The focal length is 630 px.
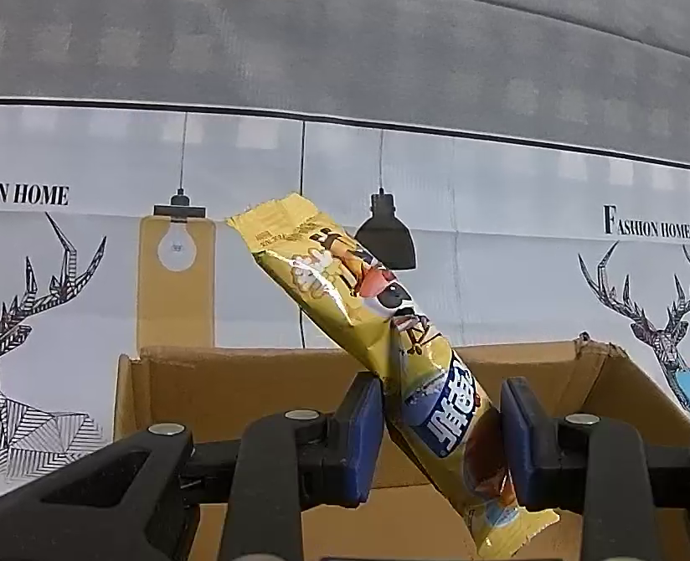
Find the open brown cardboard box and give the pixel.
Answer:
[229, 399]

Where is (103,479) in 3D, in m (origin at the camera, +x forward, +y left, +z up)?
(0.087, 0.038, -0.030)

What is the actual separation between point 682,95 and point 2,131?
0.682 metres

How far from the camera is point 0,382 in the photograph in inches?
15.94

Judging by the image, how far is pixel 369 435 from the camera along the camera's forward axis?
4.75 inches

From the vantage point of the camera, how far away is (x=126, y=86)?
0.470 metres

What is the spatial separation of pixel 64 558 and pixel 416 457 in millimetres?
102

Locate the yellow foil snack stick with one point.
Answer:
(378,334)

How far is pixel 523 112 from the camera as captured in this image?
0.557 m

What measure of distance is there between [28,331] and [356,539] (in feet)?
0.937

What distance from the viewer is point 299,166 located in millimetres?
507

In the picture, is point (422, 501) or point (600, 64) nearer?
point (422, 501)

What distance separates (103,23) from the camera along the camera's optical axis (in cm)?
45.4

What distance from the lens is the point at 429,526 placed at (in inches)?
13.70

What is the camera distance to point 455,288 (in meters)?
0.533

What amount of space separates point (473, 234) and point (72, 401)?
363 mm

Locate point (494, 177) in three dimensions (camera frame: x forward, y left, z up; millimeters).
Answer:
(553, -136, 94)

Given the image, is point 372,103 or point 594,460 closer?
point 594,460
